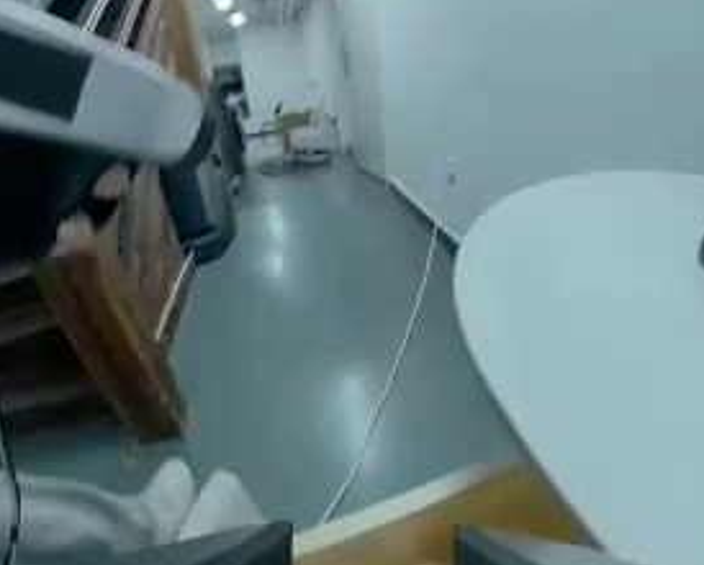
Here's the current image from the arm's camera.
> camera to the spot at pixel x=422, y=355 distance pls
1.32 meters from the camera.
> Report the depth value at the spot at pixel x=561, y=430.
0.11 meters from the camera.
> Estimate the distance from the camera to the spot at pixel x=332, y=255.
I'd estimate 2.11 meters.
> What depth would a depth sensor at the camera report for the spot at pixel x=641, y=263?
Around 0.20 meters.
